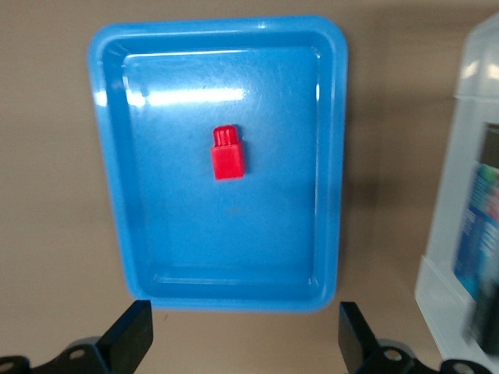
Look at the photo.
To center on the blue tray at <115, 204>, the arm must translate left.
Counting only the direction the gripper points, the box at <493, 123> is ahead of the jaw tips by 11.9 cm.
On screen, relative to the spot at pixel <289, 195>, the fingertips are lower.
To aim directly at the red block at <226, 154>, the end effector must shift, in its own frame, up.
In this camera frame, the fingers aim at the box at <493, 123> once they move up.
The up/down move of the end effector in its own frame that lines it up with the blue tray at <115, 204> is 3.9 cm up.
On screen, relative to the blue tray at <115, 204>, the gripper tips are lower.
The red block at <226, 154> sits 19.9 cm from the gripper's fingertips.
